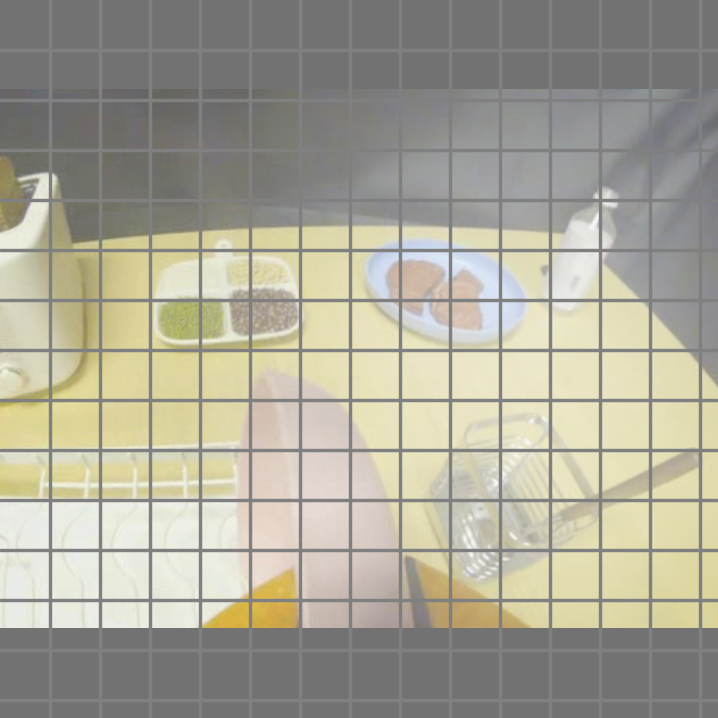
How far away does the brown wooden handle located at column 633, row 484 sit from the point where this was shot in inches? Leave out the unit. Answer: 9.2
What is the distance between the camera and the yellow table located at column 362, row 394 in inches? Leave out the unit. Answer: 18.0
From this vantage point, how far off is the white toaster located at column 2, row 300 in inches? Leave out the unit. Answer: 12.0
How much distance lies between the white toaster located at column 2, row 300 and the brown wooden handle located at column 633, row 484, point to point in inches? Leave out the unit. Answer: 18.4
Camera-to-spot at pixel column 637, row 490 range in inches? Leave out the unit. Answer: 9.1
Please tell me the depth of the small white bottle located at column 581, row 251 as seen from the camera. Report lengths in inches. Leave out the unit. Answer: 22.0
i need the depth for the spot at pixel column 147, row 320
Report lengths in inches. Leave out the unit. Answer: 19.4
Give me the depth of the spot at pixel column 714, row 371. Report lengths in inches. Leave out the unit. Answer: 38.0
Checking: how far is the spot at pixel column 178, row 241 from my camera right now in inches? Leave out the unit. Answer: 24.6
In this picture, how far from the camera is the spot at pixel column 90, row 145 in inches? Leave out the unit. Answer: 23.8
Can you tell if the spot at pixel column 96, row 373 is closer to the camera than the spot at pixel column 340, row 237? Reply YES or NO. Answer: YES.
